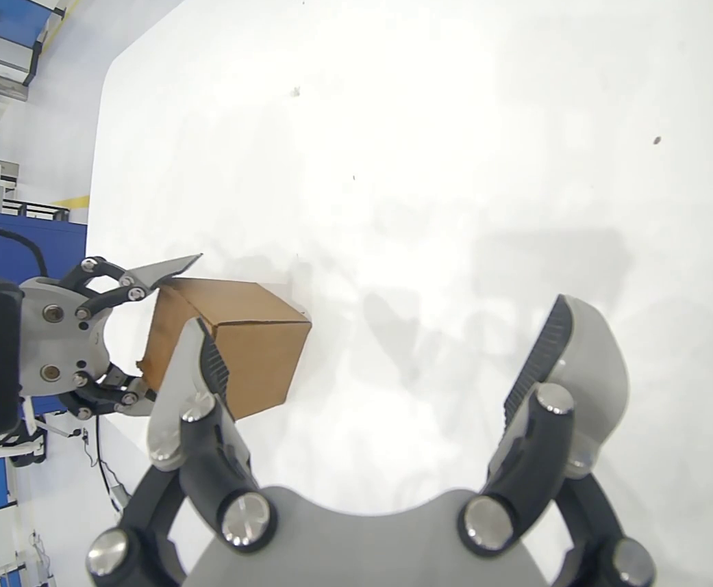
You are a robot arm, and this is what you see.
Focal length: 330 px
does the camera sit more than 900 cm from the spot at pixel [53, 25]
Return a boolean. False
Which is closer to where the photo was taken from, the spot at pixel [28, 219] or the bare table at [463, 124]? The bare table at [463, 124]
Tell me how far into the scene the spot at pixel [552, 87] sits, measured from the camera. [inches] 6.7 in
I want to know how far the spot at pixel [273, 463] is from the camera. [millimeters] 285 mm
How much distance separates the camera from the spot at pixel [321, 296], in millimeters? 257 mm
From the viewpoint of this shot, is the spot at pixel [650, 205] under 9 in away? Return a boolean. True
